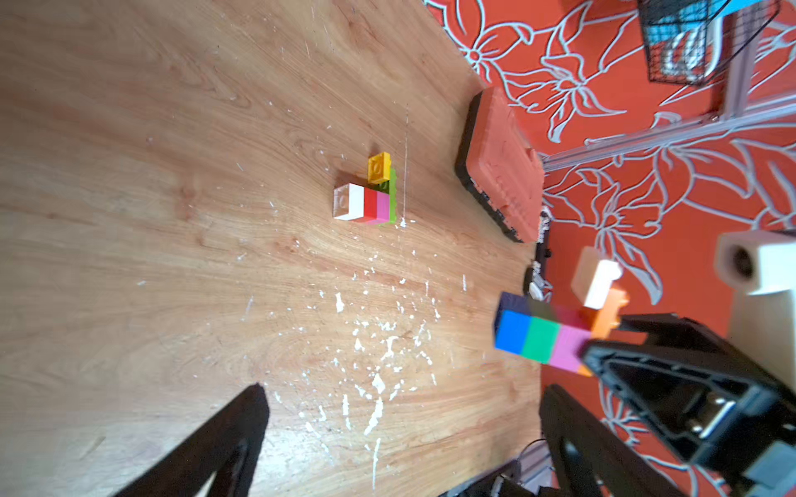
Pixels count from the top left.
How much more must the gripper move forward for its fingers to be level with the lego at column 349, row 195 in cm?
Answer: 22.2cm.
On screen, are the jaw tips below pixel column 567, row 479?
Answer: No.
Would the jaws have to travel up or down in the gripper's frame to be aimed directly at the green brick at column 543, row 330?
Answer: Down.
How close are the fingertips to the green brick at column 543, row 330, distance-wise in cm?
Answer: 15.1cm.
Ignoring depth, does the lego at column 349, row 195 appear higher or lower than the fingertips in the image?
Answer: Higher.
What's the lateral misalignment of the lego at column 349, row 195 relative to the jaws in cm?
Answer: Left: 5.6cm.
